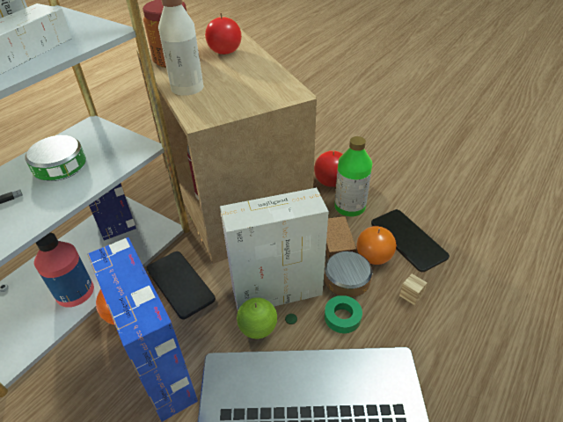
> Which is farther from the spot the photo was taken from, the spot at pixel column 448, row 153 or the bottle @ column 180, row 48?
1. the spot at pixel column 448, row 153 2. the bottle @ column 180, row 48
1.
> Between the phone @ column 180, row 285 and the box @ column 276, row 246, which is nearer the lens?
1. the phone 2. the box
2.
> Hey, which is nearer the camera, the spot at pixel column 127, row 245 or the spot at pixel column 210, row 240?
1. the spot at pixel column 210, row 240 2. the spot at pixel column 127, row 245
2.
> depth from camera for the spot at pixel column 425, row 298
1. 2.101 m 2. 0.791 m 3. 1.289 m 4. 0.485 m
2.
